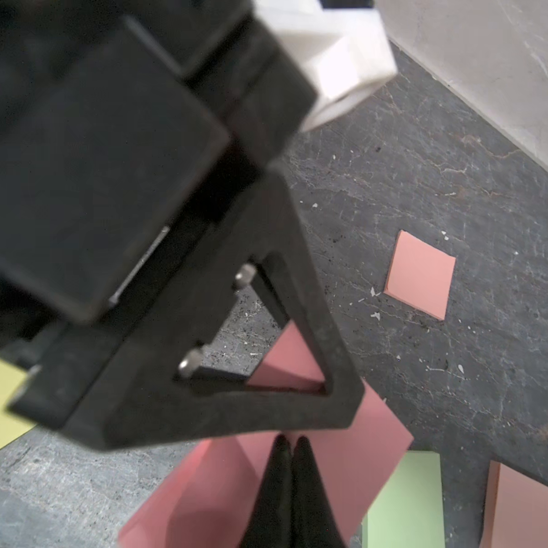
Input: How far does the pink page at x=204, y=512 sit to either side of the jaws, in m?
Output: Left 0.026 meters.
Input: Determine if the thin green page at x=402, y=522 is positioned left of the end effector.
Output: Nope.
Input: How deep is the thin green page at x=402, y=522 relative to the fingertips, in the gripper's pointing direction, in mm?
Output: 94 millimeters.
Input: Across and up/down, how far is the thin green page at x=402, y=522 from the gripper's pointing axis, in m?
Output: Right 0.095 meters, then down 0.223 meters.
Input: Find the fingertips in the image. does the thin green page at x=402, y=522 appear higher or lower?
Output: Lower.
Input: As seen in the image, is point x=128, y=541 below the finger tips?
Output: Yep.
